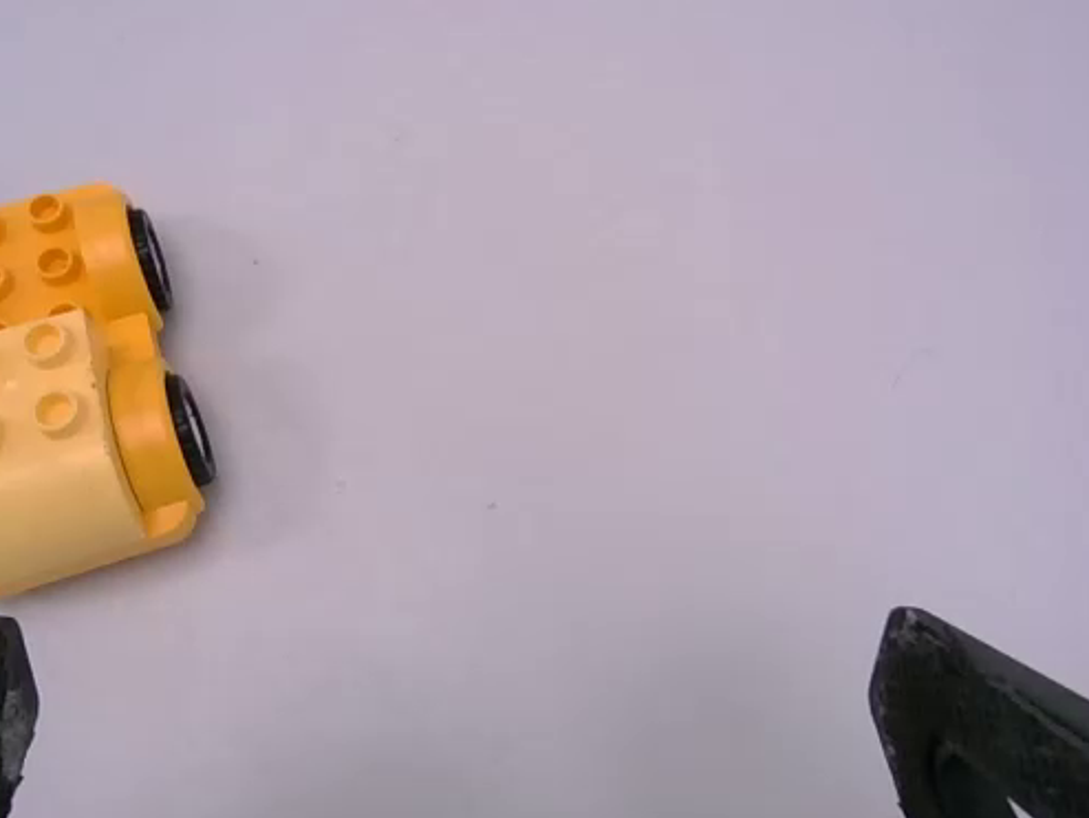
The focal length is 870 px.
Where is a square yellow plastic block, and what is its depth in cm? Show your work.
Pixel: (42, 510)
Edge pixels: (5, 330), (58, 576)
Apparent size = sqrt((58 - 5)^2 + (576 - 330)^2) = 252 px
Real size: about 5.2 cm
Distance = focal length * real size / apparent size = 870 * 5.2 / 252 = 18.0 cm
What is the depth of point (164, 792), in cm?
17.8
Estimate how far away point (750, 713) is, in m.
0.190
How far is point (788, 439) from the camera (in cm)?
21.9
